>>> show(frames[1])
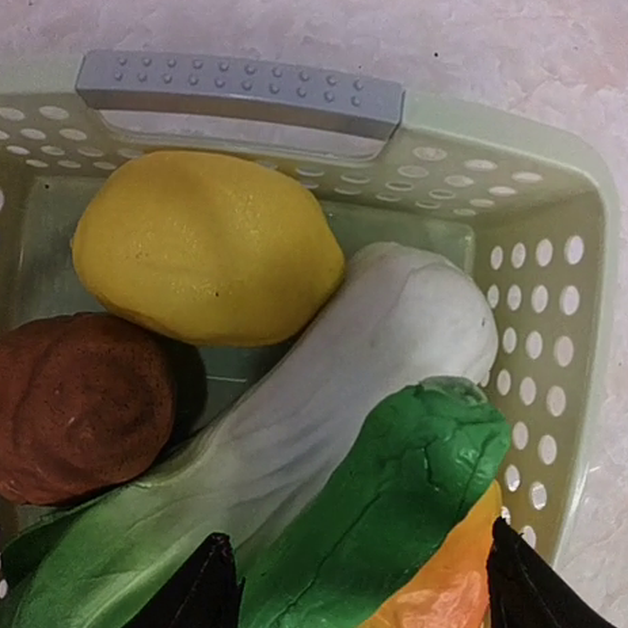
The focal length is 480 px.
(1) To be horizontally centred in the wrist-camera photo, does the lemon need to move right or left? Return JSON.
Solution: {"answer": "right"}
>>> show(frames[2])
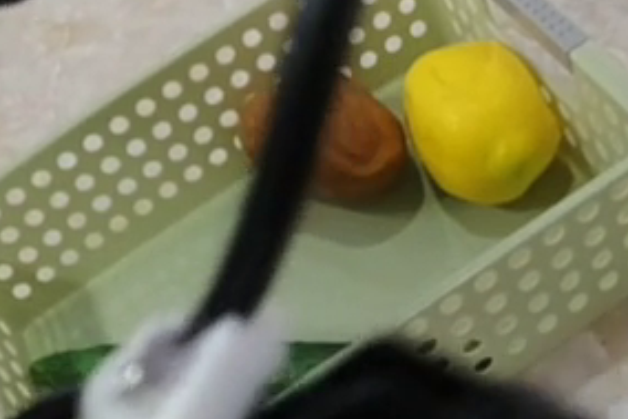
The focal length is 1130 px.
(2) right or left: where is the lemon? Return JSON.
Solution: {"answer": "right"}
